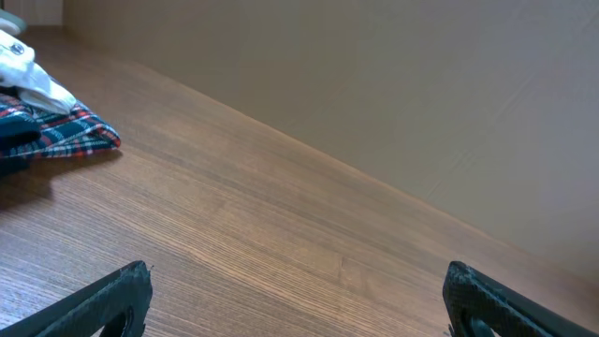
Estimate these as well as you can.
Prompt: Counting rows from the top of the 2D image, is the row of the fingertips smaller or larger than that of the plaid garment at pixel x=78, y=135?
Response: Larger.

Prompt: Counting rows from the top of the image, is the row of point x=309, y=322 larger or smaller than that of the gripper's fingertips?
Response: Larger.

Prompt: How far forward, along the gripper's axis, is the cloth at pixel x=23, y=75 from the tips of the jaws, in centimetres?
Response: Roughly 20.5 centimetres.

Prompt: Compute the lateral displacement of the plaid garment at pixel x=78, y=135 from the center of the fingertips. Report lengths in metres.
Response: 0.234 metres left.

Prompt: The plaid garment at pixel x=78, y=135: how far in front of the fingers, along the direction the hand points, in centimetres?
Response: Roughly 22.9 centimetres.

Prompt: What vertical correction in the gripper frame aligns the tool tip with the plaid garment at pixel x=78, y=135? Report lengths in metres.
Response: 0.035 metres down.

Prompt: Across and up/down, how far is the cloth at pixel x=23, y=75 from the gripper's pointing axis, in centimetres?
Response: 24.5 centimetres left and 3.0 centimetres up.

